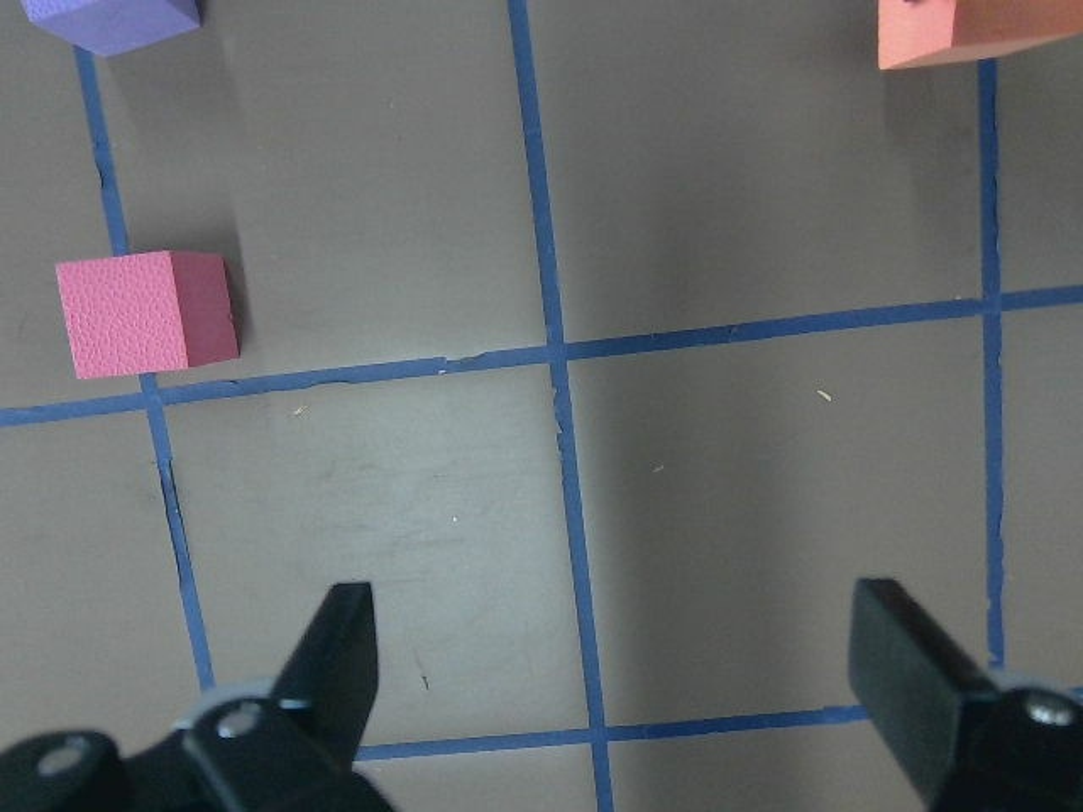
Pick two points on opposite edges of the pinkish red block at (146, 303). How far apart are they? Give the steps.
True span ≈ 5.8 cm
Edge pixels: (140, 253), (154, 371)
Apparent span = √((154 − 140)² + (371 − 253)²) = 119 px
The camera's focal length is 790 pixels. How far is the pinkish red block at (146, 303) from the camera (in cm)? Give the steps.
Depth = focal length × true span / apparent span = 790 × 5.8 / 119 = 38.5 cm
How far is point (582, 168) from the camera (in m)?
0.429
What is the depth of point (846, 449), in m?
0.448
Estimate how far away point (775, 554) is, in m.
0.461
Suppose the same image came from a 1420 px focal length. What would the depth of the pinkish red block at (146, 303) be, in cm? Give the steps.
Depth = focal length × true span / apparent span = 1420 × 5.8 / 119 = 69.2 cm
